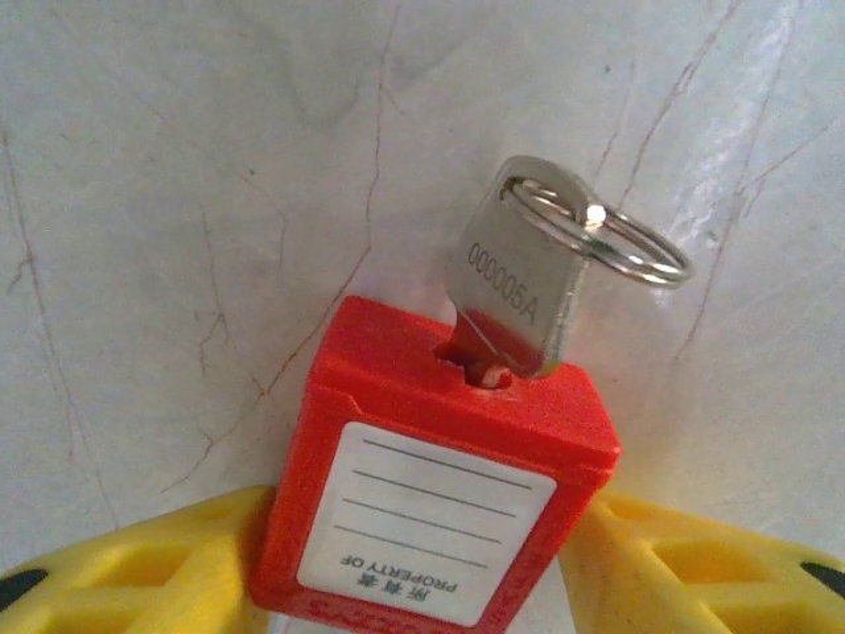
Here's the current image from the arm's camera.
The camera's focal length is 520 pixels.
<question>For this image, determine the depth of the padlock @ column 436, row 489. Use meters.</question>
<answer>Along the camera's viewing axis, the padlock @ column 436, row 489 is 0.064 m out.</answer>
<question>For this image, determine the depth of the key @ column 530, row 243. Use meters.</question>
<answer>Along the camera's viewing axis, the key @ column 530, row 243 is 0.057 m out.</answer>
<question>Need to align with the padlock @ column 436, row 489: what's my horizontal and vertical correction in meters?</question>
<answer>To line the gripper up with the padlock @ column 436, row 489, it should move 0.002 m to the right and 0.025 m up.</answer>
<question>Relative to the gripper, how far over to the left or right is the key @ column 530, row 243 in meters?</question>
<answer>Taken left-right from the claw, the key @ column 530, row 243 is located 0.012 m to the right.</answer>
